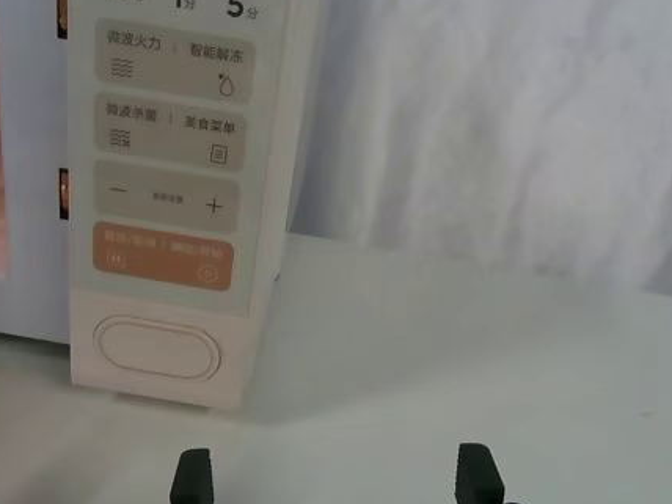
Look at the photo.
Operator: Give the 3D distance separating the spot at (580, 289) and the spot at (476, 198). Tell me briefly.
Robot: Around 13.0 centimetres.
Operator: Give the 3D distance separating the spot at (426, 495) and the spot at (176, 13). Tell me briefly.
Robot: Around 22.6 centimetres.
Operator: Give the 3D distance separating the spot at (46, 503) and the spot at (30, 51). Tell me briefly.
Robot: Around 17.3 centimetres.
Operator: The spot at (30, 51) closer than 47 centimetres to the lens? Reply YES or NO.
Robot: YES
Operator: Tell me if the spot at (641, 332) is nearer to the camera than 30 centimetres. Reply YES or NO.
Robot: NO
